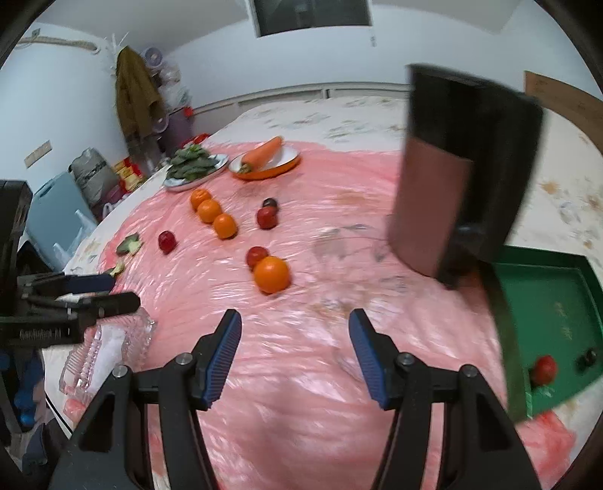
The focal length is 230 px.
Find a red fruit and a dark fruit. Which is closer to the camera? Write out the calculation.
Red fruit: at (267, 218), depth ≈ 33.5 cm
Dark fruit: at (256, 254), depth ≈ 27.1 cm
Comparison: 27.1 < 33.5
Closer: dark fruit
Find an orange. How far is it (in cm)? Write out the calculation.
Position in the image: (271, 274)
Edge pixels: (263, 258), (279, 291)
Apparent size = sqrt((279 - 263)^2 + (291 - 258)^2) = 37 px
Real size ≈ 3.9 cm
Distance from the camera = focal length * real size / apparent size = 230 * 3.9 / 37 = 24.2 cm
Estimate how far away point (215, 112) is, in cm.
184.6
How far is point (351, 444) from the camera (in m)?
0.124
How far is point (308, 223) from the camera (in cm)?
33.3
